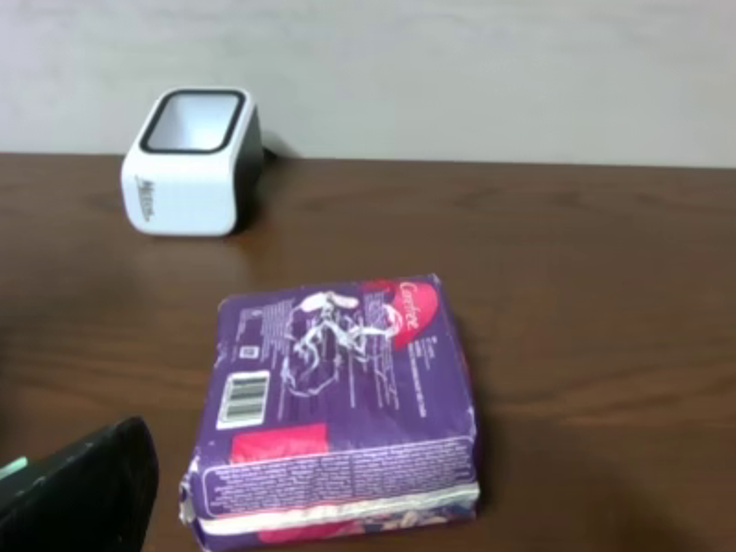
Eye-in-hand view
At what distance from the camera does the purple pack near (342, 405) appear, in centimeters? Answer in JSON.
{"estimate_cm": 24.4}
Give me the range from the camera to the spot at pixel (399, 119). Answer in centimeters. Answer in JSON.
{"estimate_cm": 57.4}
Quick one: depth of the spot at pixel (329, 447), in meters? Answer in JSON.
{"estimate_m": 0.229}
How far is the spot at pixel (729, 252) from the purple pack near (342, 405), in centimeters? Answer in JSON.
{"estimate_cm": 34.5}
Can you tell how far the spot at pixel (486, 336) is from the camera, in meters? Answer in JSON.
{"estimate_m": 0.367}
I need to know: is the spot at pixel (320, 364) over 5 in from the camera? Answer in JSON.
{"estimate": true}
